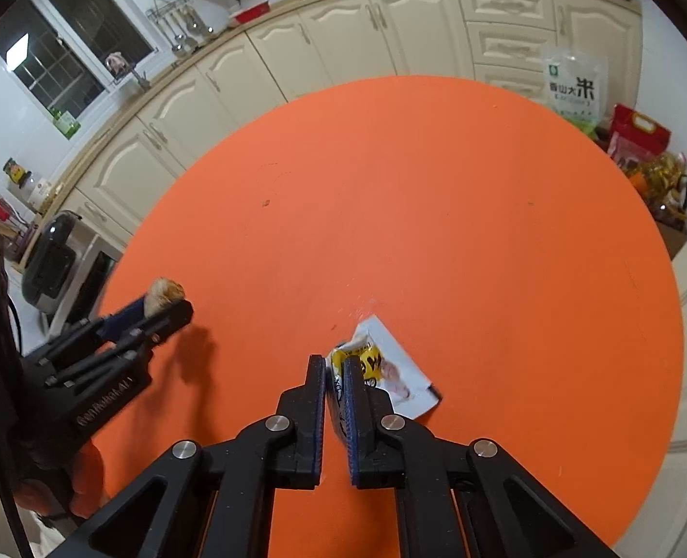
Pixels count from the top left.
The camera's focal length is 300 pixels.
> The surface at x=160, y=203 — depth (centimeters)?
37.5cm
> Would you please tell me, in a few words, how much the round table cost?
Sorry, the photo can't show that.
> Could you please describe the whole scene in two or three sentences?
A round orange table fills most of the view, with black gripper jaws at the bottom around a small, mostly white packet with yellow and black printing. Another black gripper on the left holds a small, pale brownish object. Cream-coloured kitchen cabinets line the background, with a window at the upper left and some bagged goods at the right.
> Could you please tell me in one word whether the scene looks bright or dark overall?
Bright
